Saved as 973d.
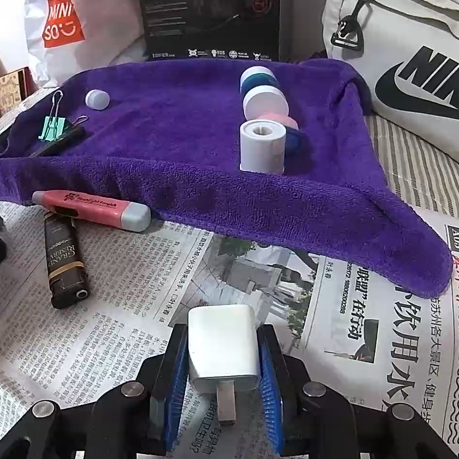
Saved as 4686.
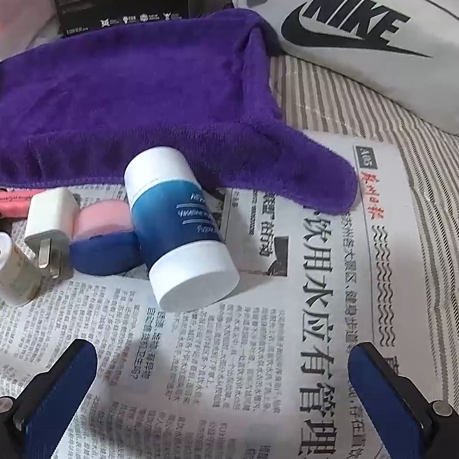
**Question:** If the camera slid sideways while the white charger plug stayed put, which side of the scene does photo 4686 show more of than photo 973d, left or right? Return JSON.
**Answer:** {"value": "right"}

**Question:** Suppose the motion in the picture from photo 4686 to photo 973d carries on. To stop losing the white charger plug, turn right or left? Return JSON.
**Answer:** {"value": "right"}

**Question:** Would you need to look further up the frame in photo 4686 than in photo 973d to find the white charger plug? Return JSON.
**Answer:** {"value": "yes"}

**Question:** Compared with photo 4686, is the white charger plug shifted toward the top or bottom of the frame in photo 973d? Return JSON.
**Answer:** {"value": "bottom"}

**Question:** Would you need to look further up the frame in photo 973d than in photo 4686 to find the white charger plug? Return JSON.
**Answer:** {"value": "no"}

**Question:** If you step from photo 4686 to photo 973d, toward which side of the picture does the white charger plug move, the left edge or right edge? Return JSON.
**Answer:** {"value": "right edge"}

